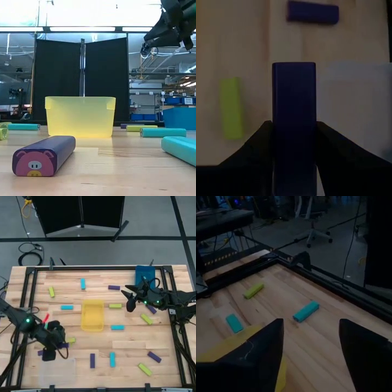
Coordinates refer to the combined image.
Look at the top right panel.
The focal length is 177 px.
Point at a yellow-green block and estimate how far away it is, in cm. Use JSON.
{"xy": [232, 106], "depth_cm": 21.9}
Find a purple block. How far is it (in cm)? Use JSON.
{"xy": [312, 12], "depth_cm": 25.1}
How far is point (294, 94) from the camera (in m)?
0.094
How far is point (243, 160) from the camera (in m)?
0.061
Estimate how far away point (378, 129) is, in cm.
27.1
